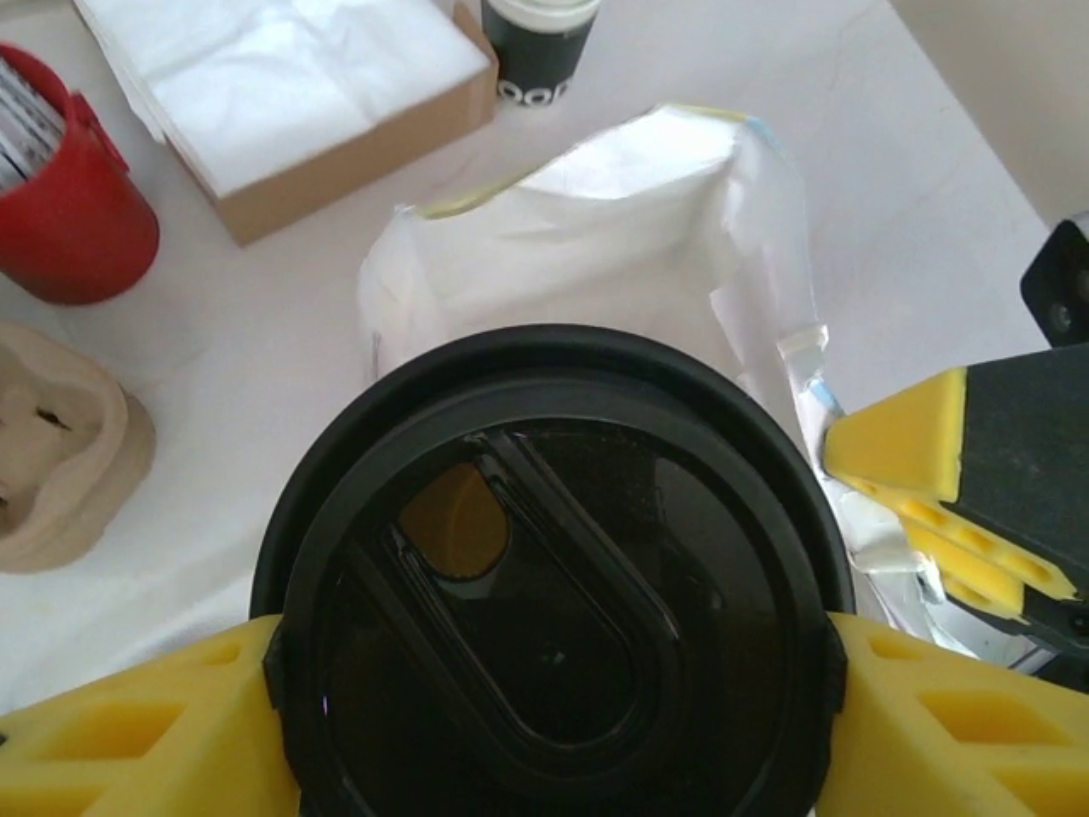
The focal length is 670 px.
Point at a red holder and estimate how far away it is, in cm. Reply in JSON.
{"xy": [70, 205], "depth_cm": 34.5}
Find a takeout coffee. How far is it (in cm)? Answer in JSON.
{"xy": [555, 598], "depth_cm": 9.3}
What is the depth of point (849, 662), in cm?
7.7
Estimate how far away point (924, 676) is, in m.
0.072
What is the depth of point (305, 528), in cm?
9.6
